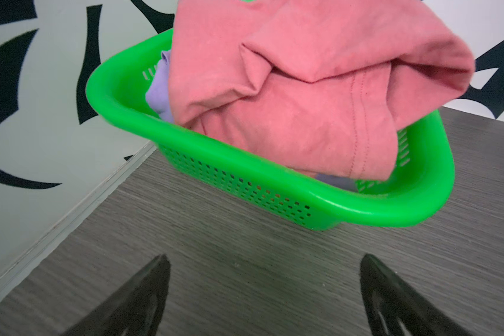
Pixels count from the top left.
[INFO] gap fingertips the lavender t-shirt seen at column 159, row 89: 14.1 cm.
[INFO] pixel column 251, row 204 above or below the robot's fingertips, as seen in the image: Above.
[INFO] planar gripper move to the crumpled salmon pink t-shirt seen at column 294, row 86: Right 2.6 cm, up 6.5 cm.
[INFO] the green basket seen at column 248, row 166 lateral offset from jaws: Left 0.5 cm.
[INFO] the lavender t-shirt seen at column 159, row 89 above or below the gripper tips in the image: Above.
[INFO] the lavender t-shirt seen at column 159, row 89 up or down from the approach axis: Up.
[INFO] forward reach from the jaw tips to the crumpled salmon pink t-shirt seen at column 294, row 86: 8.8 cm.
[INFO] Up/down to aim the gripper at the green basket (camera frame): Up.
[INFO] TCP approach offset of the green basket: 3.2 cm.
